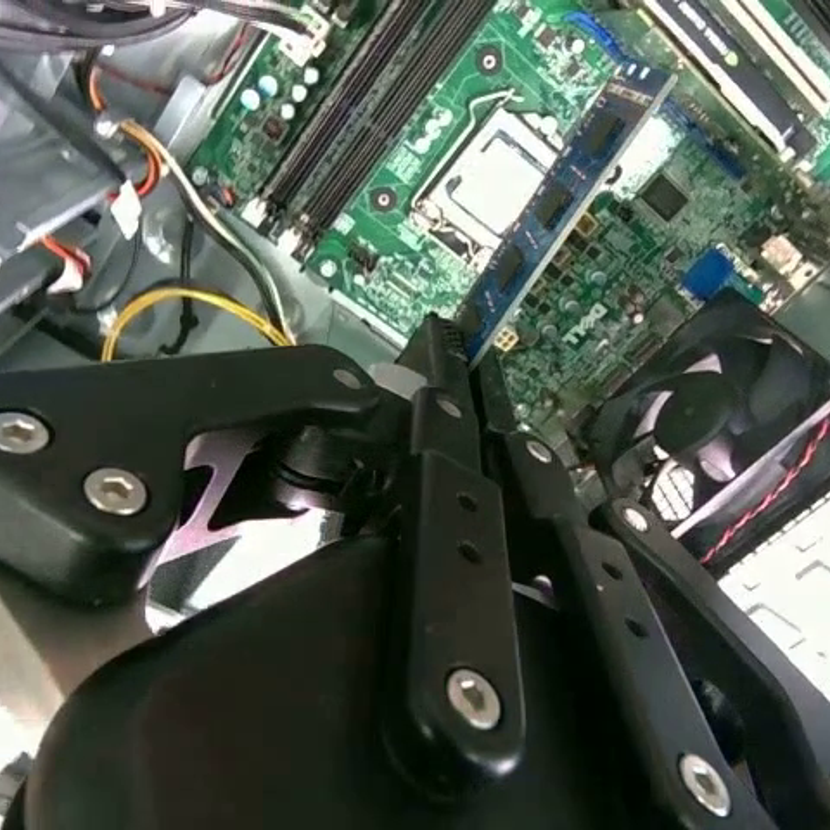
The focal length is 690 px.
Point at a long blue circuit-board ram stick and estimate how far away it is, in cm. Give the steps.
Location: (637, 90)
Opposite edges: (464, 335), (652, 67)
Size in the image = √((652 - 464)² + (335 - 67)²) = 327 px
Actual size ≈ 6.9 cm
Depth = focal length × actual size / size in the image = 690 × 6.9 / 327 = 14.6 cm
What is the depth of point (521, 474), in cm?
11.7
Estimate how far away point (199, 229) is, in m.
0.34
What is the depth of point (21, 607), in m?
0.07
